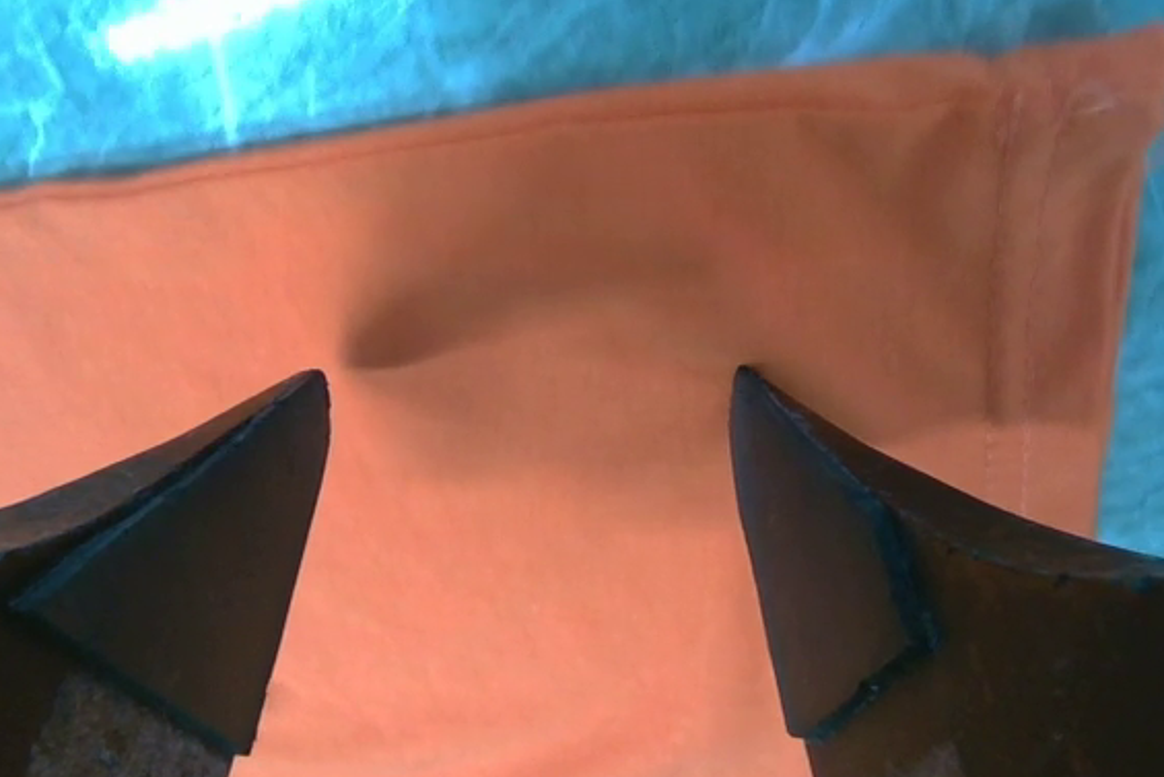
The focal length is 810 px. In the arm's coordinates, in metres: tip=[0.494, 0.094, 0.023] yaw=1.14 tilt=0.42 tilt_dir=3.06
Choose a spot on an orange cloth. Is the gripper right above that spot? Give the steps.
Orange cloth: pixel (530, 291)
Spot straight below the gripper: (531, 374)
Error right in the image ≈ 0.001 m
Error up in the image ≈ 0.018 m
Image right, in the arm's axes = (cos(yaw), sin(yaw)) = (cos(1.14), sin(1.14)) = (0.418, 0.909)
Image up, in the arm's axes = (-sin(yaw), cos(yaw)) = (-0.909, 0.418)
Move = error right × image right + error up × image up = 0.001 × (0.418, 0.909) + 0.018 × (-0.909, 0.418) = (-0.016, 0.008) m
Target = tip + move = (0.494, 0.094) + (-0.016, 0.008) = (0.478, 0.102) m
Length of the move = √((-0.016)² + 0.008²) = 0.018 m
Lined up (within 0.02 m)? 0.018 < 0.02, so yes
